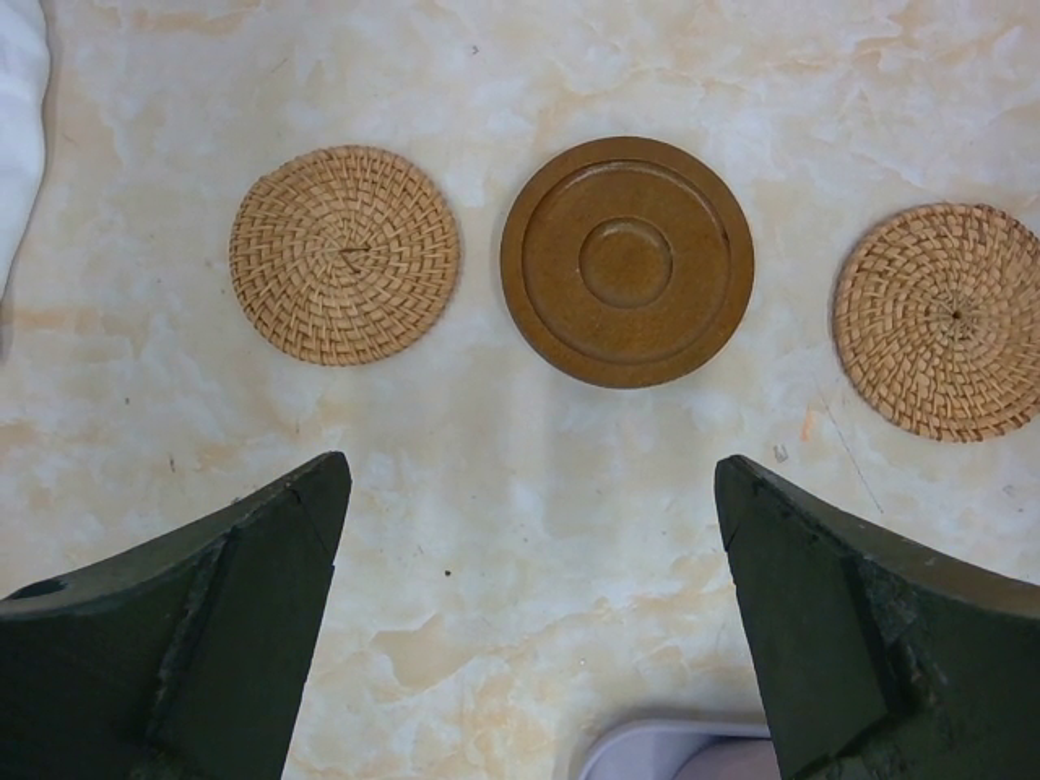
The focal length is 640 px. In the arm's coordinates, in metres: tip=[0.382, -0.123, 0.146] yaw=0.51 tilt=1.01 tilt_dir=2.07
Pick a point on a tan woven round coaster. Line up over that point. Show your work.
Tan woven round coaster: at (345, 236)
Where the gripper would land: (529, 474)
Gap right in the image ≈ -0.079 m
Gap up in the image ≈ 0.102 m
Image right, in the arm's axes = (cos(yaw), sin(yaw)) = (cos(0.51), sin(0.51)) = (0.873, 0.488)
Image up, in the arm's axes = (-sin(yaw), cos(yaw)) = (-0.488, 0.873)
Move = gap right * image right + gap up * image up = -0.079 * (0.873, 0.488) + 0.102 * (-0.488, 0.873) = (-0.119, 0.050) m
Target = tip + move = (0.382, -0.123) + (-0.119, 0.050) = (0.263, -0.073) m
Distance to move = sqrt((-0.119)^2 + 0.050^2) = 0.129 m
Lined up already (within 0.02 m)? 0.129 >= 0.02, so no
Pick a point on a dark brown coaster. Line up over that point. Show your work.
Dark brown coaster: at (629, 255)
Where the gripper would land: (529, 474)
Gap right in the image ≈ 0.044 m
Gap up in the image ≈ 0.095 m
Image right, in the arm's axes = (cos(yaw), sin(yaw)) = (cos(0.51), sin(0.51)) = (0.873, 0.488)
Image up, in the arm's axes = (-sin(yaw), cos(yaw)) = (-0.488, 0.873)
Move = gap right * image right + gap up * image up = 0.044 * (0.873, 0.488) + 0.095 * (-0.488, 0.873) = (-0.008, 0.104) m
Target = tip + move = (0.382, -0.123) + (-0.008, 0.104) = (0.374, -0.019) m
Distance to move = sqrt((-0.008)^2 + 0.104^2) = 0.104 m
Lined up already (within 0.02 m)? 0.104 >= 0.02, so no
